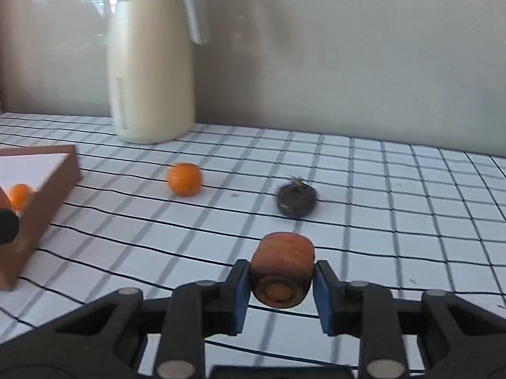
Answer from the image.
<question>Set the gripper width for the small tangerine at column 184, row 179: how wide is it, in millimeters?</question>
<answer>About 41 mm, judging by the image.</answer>
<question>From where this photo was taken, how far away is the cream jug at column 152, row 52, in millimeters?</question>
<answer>That's 449 mm.</answer>
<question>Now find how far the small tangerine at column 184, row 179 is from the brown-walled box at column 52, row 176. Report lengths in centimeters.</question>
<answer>Best guess: 15.1 cm.</answer>
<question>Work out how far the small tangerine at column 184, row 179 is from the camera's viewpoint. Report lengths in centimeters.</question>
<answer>Looks like 37.0 cm.</answer>
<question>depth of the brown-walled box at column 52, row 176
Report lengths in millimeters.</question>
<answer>328 mm from the camera.</answer>
